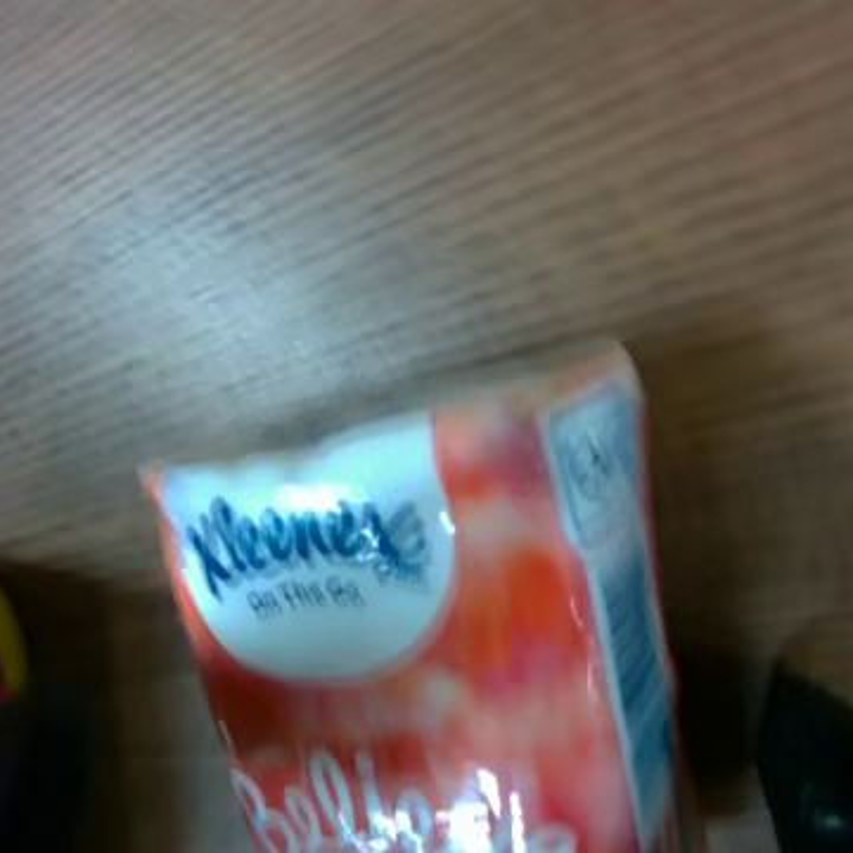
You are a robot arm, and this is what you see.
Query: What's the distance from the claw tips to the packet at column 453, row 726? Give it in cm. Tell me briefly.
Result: From the end effector fingertips to the packet at column 453, row 726 it is 1.9 cm.
